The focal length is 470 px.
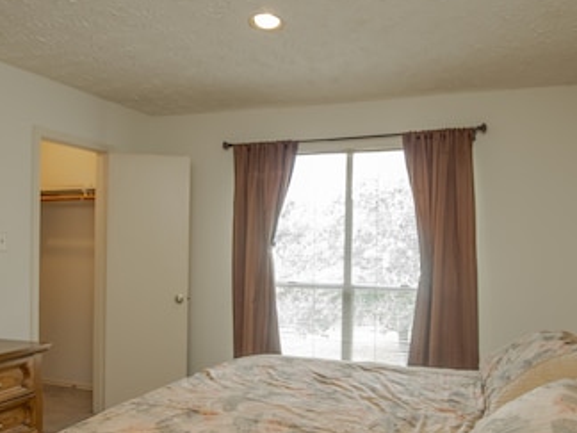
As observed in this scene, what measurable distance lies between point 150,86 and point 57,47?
716mm

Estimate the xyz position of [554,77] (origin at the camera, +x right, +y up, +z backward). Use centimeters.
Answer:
(174, 90, -293)

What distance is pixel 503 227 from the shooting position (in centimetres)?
316

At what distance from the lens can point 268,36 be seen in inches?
103

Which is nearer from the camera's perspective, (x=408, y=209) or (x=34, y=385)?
(x=34, y=385)

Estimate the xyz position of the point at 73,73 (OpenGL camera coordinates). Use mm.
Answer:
(-1400, 932, -3346)

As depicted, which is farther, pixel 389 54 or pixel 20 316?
pixel 20 316

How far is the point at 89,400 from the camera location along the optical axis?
4292mm

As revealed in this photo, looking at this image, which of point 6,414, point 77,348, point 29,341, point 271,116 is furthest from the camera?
point 77,348

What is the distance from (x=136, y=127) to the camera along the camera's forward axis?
4.26 meters

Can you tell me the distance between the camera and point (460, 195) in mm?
3195

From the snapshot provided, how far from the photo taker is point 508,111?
126 inches

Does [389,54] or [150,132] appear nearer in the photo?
[389,54]

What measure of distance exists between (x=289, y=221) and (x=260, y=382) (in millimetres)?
1860

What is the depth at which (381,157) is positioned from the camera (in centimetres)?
360

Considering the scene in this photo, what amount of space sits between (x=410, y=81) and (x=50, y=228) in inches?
147

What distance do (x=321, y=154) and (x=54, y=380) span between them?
349cm

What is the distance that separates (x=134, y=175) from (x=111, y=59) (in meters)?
1.12

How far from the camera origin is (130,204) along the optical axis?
3940mm

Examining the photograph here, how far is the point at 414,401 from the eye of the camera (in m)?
1.85

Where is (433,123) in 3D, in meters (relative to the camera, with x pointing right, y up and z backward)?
(1.08, 0.67, -3.39)

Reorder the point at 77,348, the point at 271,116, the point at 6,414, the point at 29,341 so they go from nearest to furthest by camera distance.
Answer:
the point at 6,414
the point at 29,341
the point at 271,116
the point at 77,348

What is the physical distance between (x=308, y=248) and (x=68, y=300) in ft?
8.48
